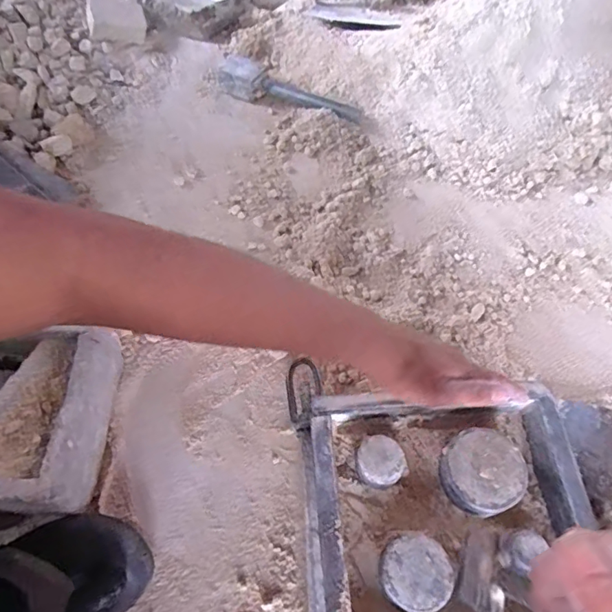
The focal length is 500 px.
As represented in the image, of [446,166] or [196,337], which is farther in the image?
[446,166]

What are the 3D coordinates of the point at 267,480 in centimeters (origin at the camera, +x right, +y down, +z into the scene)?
(-4.4, 19.9, 56.6)

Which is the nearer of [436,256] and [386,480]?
[386,480]

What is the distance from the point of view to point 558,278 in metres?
0.704

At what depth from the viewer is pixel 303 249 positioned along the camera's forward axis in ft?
2.259

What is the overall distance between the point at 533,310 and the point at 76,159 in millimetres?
719

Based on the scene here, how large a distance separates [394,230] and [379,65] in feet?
0.899

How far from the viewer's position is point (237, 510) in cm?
55.0

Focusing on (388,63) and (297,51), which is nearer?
(388,63)

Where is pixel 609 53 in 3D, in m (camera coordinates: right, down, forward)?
(0.457, -0.380, 0.747)

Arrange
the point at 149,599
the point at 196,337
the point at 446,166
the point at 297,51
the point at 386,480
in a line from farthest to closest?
the point at 297,51 → the point at 446,166 → the point at 149,599 → the point at 386,480 → the point at 196,337

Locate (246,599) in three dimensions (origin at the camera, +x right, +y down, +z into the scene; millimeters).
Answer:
(-61, 302, 509)

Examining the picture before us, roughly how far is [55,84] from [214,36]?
29.9 cm

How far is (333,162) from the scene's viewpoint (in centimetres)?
78.0

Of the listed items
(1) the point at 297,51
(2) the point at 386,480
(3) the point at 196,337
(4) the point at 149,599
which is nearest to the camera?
(3) the point at 196,337

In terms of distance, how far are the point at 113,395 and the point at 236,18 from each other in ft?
2.392

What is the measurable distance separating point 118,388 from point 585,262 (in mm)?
663

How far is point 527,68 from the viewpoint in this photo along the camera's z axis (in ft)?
2.416

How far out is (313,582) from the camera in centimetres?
50.5

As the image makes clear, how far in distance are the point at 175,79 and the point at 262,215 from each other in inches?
13.75

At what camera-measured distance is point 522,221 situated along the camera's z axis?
0.747m

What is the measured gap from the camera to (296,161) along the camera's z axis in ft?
2.581

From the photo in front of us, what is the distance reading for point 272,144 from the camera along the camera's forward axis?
0.798m
